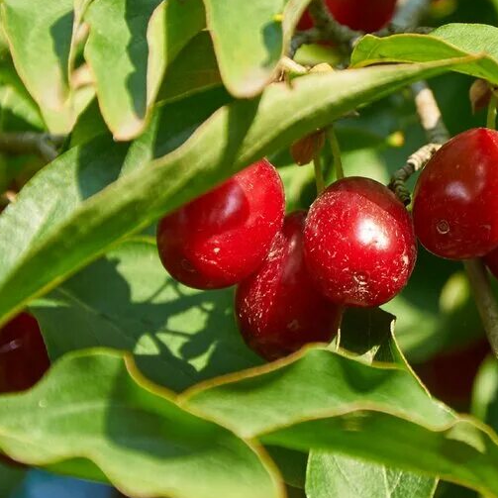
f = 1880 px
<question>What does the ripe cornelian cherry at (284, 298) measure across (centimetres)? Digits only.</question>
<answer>1.4</answer>
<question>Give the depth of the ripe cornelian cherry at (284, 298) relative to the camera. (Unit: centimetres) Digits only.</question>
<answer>24.1</answer>
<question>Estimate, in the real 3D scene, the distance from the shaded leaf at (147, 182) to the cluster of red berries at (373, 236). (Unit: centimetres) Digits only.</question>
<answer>3.8</answer>
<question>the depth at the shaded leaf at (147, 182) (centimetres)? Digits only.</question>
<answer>20.5</answer>
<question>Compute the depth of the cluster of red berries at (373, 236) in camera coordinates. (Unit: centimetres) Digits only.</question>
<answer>23.4</answer>
